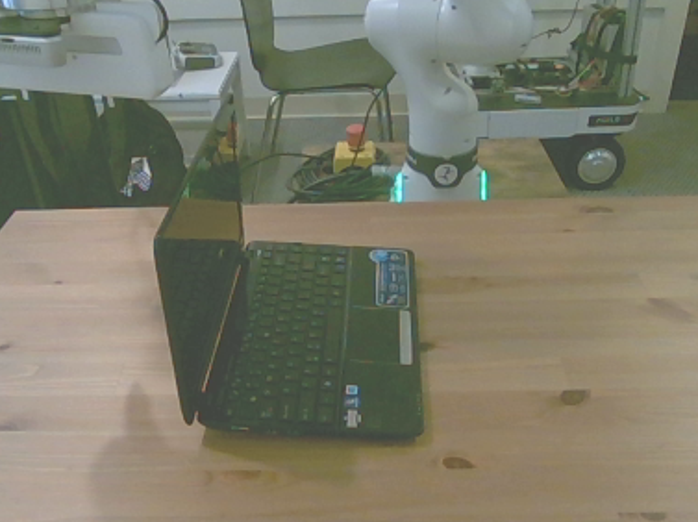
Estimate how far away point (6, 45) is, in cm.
65.2
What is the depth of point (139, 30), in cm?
61.0
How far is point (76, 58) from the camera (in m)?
0.639
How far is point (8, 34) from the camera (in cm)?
64.8
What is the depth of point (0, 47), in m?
0.655
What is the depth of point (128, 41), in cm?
61.7
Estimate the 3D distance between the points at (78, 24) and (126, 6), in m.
0.046
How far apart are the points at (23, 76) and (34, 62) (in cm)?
2.1
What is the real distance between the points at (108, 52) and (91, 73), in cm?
2.8
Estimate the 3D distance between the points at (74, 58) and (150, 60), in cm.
7.4
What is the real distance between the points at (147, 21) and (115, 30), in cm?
2.8
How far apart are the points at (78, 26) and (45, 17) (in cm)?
2.7
